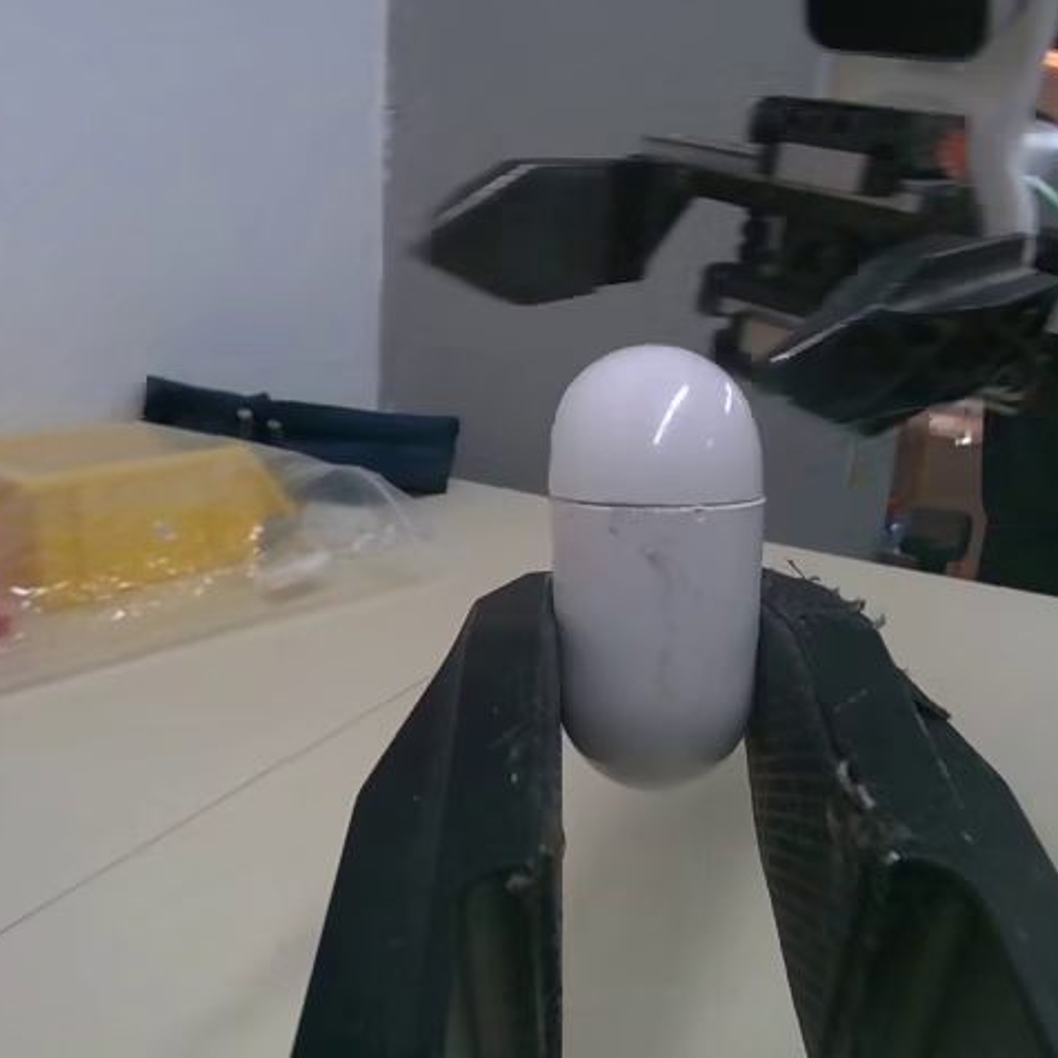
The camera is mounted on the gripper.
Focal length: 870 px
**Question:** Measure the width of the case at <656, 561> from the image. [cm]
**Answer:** About 2.0 cm.

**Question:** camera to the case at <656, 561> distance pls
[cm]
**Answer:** About 8.0 cm.

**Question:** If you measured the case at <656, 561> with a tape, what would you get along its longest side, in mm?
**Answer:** About 43 mm.

